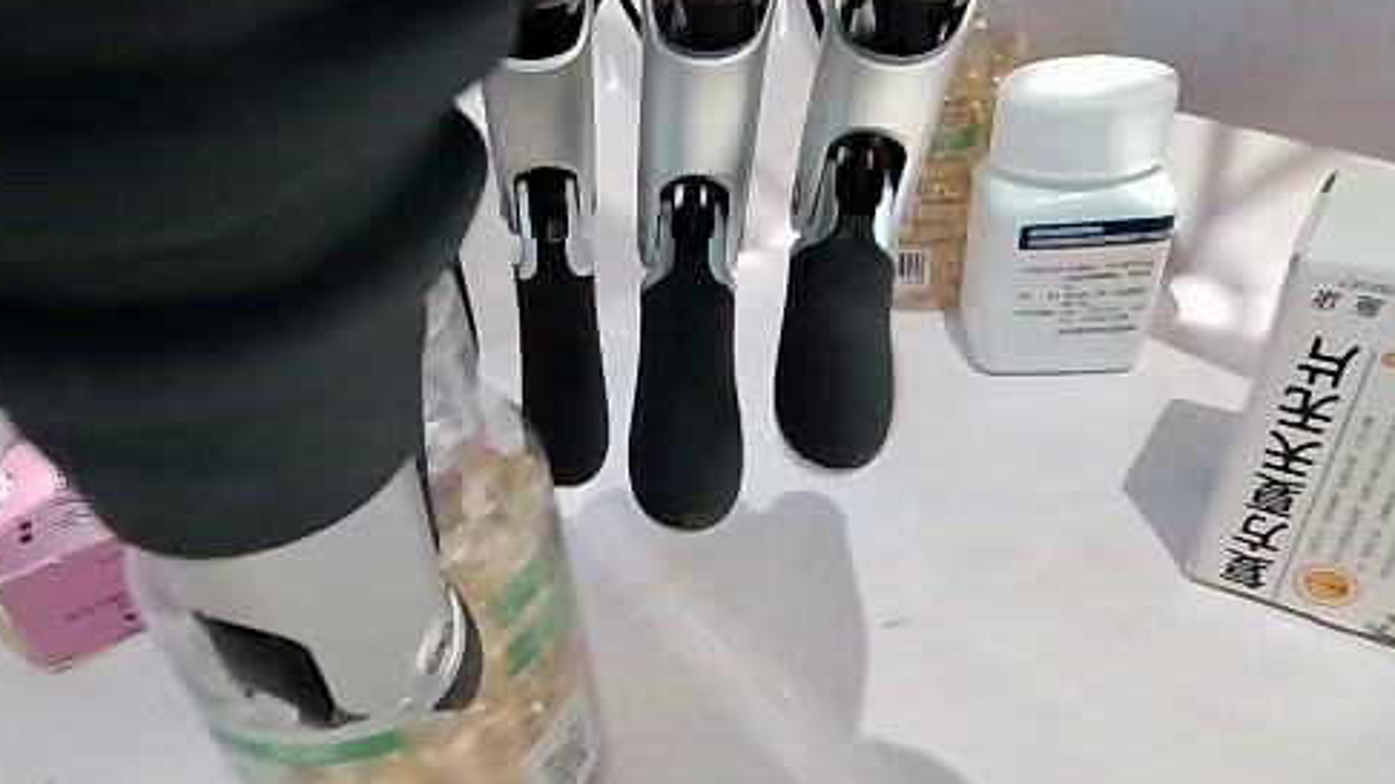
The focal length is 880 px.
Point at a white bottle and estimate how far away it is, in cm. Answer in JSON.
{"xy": [1074, 219], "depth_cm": 20.3}
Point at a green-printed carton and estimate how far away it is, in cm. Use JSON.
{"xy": [1393, 460], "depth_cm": 13.5}
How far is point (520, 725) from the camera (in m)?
0.12
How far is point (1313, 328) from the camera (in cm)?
13.5
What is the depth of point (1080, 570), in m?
0.18
